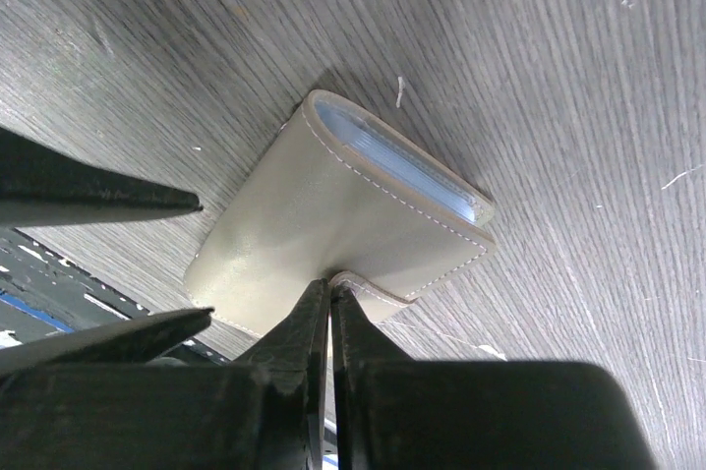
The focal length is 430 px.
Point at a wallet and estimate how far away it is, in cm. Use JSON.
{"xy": [353, 213], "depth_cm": 12.2}
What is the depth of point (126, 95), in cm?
12.7
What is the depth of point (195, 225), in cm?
17.2
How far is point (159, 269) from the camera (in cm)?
19.9
